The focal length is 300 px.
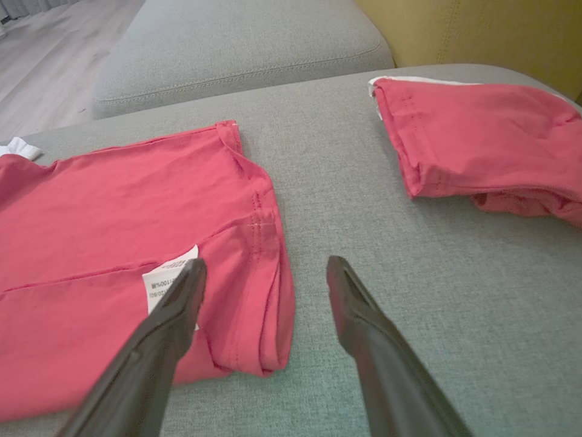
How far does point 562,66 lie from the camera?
0.507 metres

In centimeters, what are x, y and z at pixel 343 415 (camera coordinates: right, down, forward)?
(2.6, 9.6, 14.1)

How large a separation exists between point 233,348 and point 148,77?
1.693 feet

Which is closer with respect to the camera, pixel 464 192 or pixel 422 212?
pixel 464 192

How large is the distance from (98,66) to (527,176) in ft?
6.493

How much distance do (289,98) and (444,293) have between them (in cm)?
26.2

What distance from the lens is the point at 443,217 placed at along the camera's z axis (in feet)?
0.697

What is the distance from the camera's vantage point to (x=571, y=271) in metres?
0.186

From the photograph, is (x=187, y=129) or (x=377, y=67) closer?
(x=187, y=129)

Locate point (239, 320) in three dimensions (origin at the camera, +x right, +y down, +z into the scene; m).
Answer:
(-0.027, 0.054, 0.153)

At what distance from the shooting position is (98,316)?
170 millimetres

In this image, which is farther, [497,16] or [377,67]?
[377,67]

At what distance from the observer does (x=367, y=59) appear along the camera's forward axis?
1.723 feet

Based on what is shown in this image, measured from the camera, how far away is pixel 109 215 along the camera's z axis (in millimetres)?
224

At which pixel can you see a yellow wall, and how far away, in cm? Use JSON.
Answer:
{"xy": [479, 24], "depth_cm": 44.8}

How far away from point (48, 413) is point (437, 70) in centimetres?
49.2

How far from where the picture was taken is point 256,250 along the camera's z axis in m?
0.182

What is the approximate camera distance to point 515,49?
47.4 cm
